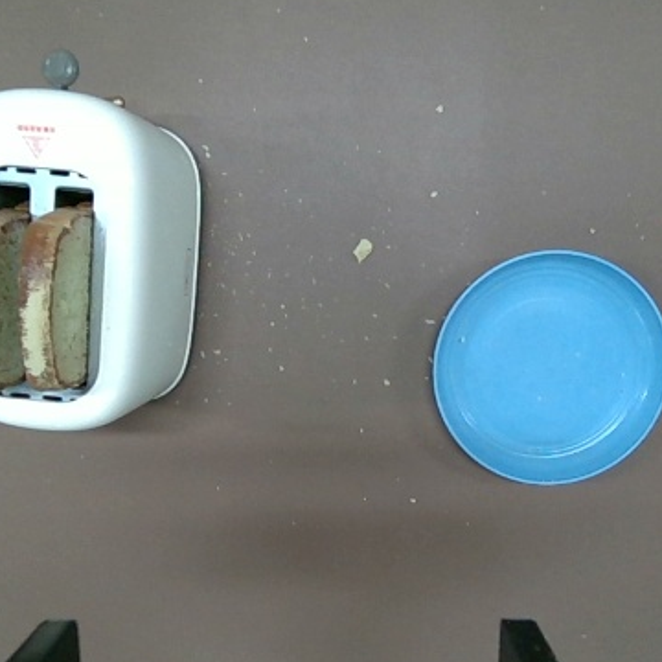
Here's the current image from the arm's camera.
**Which way, up or down in its own camera frame, should the end effector shift to point directly at the grey knob @ (59, 68)?**
In image space, the end effector points at the grey knob @ (59, 68) after moving up.

**Is the toaster @ (46, 148) less than 9 inches from where the fingers end? Answer yes or no.**
no

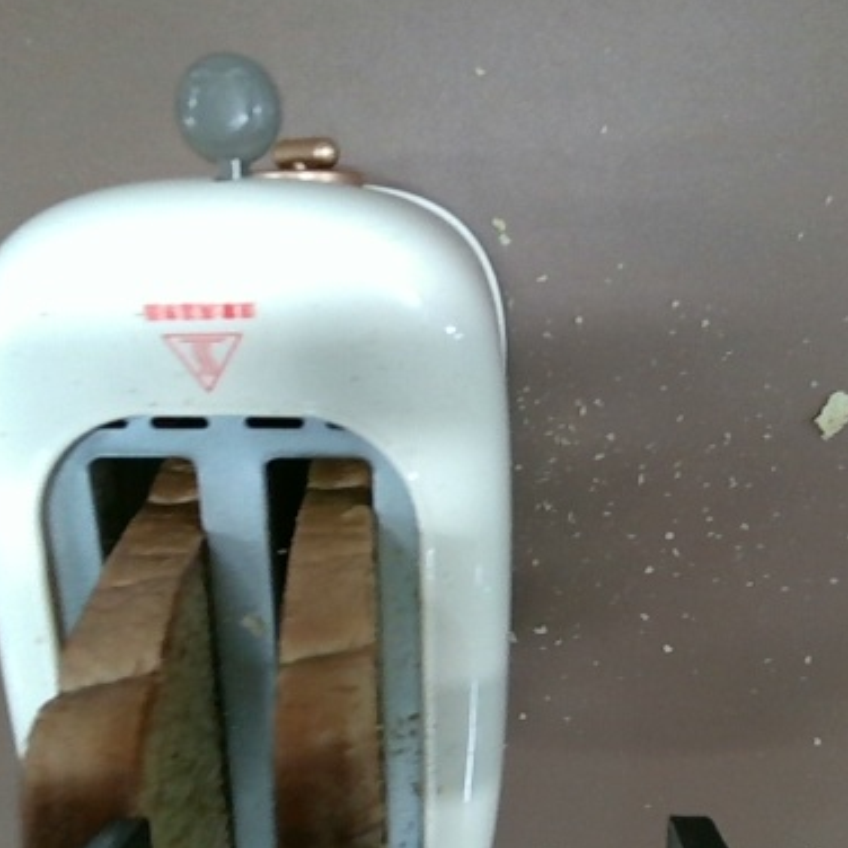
**Which way, up or down in its own camera frame, should the end effector shift to point directly at the brown slice @ (328, 700)?**
In image space, the end effector points at the brown slice @ (328, 700) after moving up.

**Is the grey knob @ (226, 102) less than 14 inches from where the fingers end? Answer yes or no.**
yes

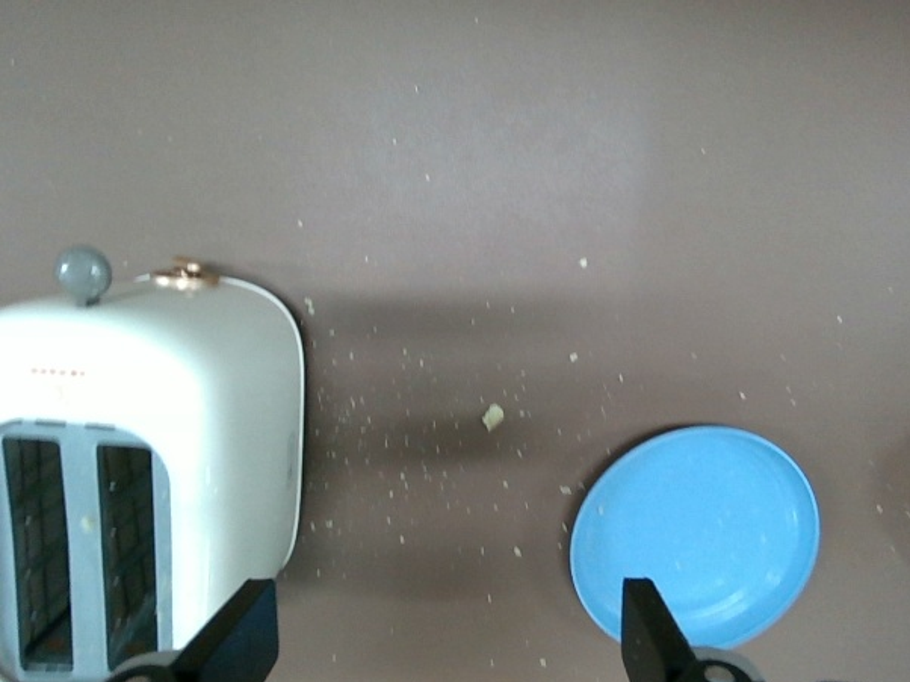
**Is the blue plate @ (706, 513) less than 6.1 inches from where the fingers end? Answer yes or no.**
no

